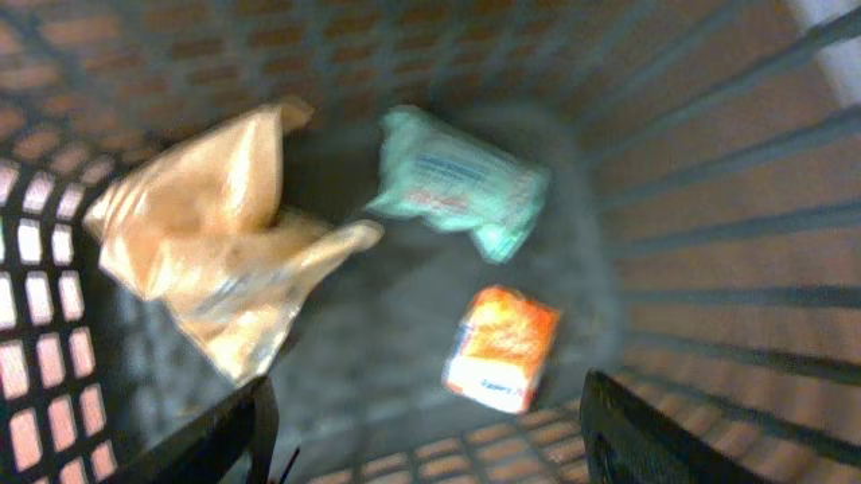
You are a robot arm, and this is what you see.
So if the teal packet near <459, 183> were to go to where the orange packet near <494, 367> is, what's that move in the camera's left/right, up/down and forward/back? No need to be exact.
Right by 24 mm / down by 128 mm / back by 4 mm
With the gripper camera view in mind, would the orange packet near <494, 367> be narrower than 90 mm?
Yep
